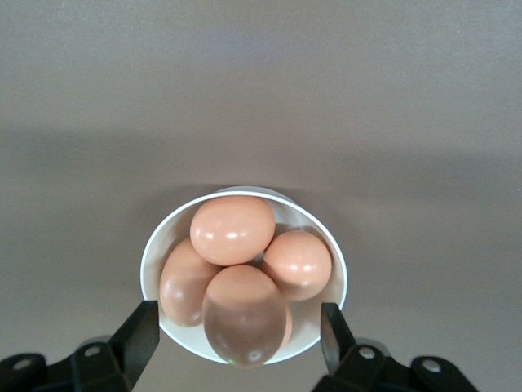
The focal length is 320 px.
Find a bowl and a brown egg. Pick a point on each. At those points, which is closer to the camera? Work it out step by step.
Bowl: pixel (173, 230), depth ≈ 19.3 cm
Brown egg: pixel (243, 304), depth ≈ 16.3 cm
Comparison: 16.3 < 19.3
Closer: brown egg
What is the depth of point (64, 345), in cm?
25.8
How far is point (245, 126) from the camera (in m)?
0.193
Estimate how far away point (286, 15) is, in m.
0.172
